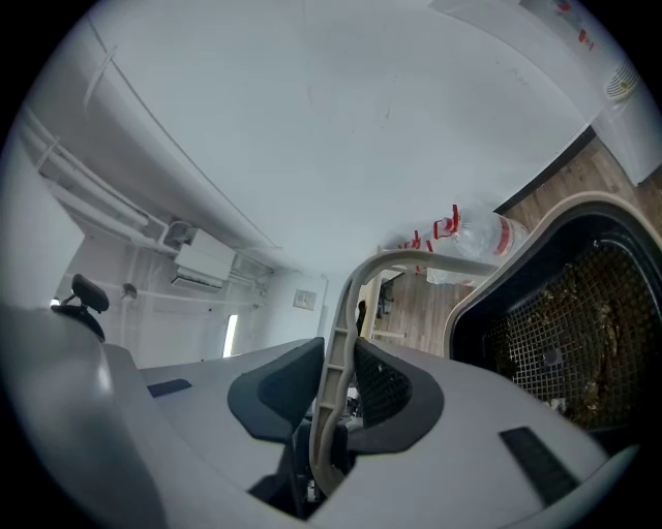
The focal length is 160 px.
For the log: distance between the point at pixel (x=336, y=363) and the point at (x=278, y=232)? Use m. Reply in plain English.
Straight-line distance, the point at pixel (x=336, y=363) to the point at (x=278, y=232): 1.70 m.
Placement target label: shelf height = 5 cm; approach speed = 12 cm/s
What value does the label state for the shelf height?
The label states a shelf height of 5 cm.
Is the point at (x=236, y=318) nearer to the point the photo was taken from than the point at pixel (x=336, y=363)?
no
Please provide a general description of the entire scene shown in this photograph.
The photograph is a wide-angle view from a gripper whose dark jaws hold a beige, curved rim or handle attached to a black basket with a mesh bottom and some debris inside. Clear plastic bottles with red parts stand near a white wall on a wood-patterned floor. A white wall-mounted unit resembling an air conditioner and several pipes are visible in the background.
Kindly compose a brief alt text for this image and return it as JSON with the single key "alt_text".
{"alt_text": "Wide-angle view of a gripper holding a beige curved piece beside a black mesh-bottomed basket in a white-walled room."}
